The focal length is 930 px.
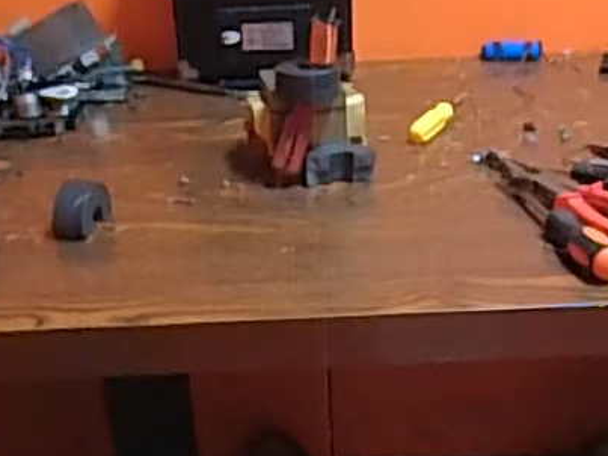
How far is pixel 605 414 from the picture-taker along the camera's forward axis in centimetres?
129.4

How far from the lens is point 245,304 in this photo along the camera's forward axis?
0.632 m

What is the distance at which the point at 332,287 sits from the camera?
2.148ft

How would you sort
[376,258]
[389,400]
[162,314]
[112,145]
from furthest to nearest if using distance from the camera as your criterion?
[389,400] → [112,145] → [376,258] → [162,314]

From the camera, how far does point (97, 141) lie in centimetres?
95.8

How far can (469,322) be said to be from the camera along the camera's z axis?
1344 mm

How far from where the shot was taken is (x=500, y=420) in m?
1.356

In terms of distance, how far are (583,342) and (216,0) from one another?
67.1 centimetres

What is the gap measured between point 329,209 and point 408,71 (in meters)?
0.417

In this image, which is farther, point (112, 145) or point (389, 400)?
point (389, 400)

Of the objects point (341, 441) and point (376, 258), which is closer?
point (376, 258)

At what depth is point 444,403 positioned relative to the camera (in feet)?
4.510

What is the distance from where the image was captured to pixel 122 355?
141.7 centimetres

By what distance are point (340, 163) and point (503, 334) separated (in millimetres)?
610

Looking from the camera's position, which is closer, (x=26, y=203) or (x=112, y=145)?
(x=26, y=203)

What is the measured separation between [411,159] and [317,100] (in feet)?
0.387

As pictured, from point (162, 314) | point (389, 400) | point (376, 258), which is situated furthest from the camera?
point (389, 400)

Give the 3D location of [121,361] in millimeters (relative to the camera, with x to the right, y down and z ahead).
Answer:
(-280, 205, 1417)

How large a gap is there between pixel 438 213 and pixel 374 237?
6.8 cm

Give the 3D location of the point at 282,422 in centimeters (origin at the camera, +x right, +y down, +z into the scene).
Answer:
(-3.2, 29.5, 139.3)

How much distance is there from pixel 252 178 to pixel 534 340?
2.100 feet

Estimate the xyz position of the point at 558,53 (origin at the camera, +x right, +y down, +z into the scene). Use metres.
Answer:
(0.312, -0.209, 1.180)

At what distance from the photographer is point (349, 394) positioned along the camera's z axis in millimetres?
1390
